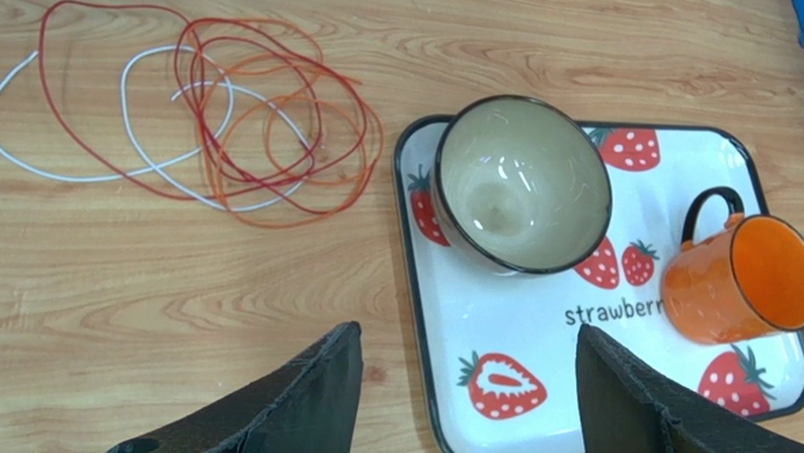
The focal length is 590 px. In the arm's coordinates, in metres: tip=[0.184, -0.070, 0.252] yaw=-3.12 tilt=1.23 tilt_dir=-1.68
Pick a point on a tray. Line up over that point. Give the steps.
Tray: at (498, 322)
Spot straight below the gripper: (331, 410)
Gap right in the image ≈ 0.114 m
Gap up in the image ≈ 0.068 m
Image right, in the arm's axes = (cos(yaw), sin(yaw)) = (cos(-3.12), sin(-3.12)) = (-1.000, -0.022)
Image up, in the arm's axes = (-sin(yaw), cos(yaw)) = (0.022, -1.000)
Move = gap right · image right + gap up · image up = 0.114 · (-1.000, -0.022) + 0.068 · (0.022, -1.000) = (-0.113, -0.071) m
Goal = tip + move = (0.184, -0.070) + (-0.113, -0.071) = (0.071, -0.141) m
Length of the move = √((-0.113)² + (-0.071)²) = 0.133 m
Already lined up (within 0.02 m)? 0.133 ≥ 0.02, so no
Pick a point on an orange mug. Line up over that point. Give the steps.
Orange mug: at (721, 293)
Spot straight below the gripper: (331, 410)
Gap right in the image ≈ 0.261 m
Gap up in the image ≈ 0.087 m
Image right, in the arm's axes = (cos(yaw), sin(yaw)) = (cos(-3.12), sin(-3.12)) = (-1.000, -0.022)
Image up, in the arm's axes = (-sin(yaw), cos(yaw)) = (0.022, -1.000)
Move = gap right · image right + gap up · image up = 0.261 · (-1.000, -0.022) + 0.087 · (0.022, -1.000) = (-0.259, -0.093) m
Goal = tip + move = (0.184, -0.070) + (-0.259, -0.093) = (-0.075, -0.163) m
Length of the move = √((-0.259)² + (-0.093)²) = 0.275 m
Already lined up (within 0.02 m)? 0.275 ≥ 0.02, so no
